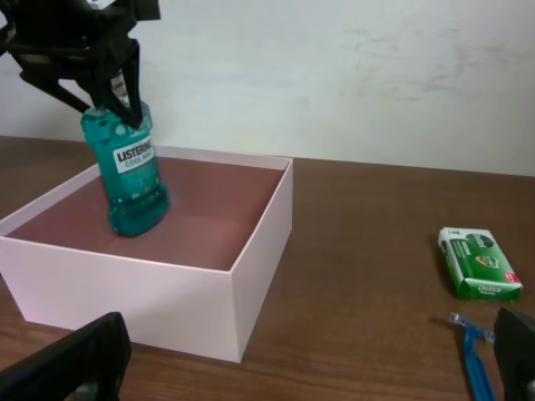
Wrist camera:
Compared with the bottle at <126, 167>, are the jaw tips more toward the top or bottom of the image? bottom
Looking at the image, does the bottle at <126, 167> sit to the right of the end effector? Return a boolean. false
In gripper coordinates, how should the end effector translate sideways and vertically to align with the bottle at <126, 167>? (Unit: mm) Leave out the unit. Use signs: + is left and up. (+177, -49)
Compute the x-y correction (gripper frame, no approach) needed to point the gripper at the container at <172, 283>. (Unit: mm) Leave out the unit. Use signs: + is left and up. (+90, -84)
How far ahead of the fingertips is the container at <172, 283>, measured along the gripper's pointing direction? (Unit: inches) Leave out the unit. 5.0
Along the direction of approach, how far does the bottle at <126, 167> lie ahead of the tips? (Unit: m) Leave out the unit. 0.267
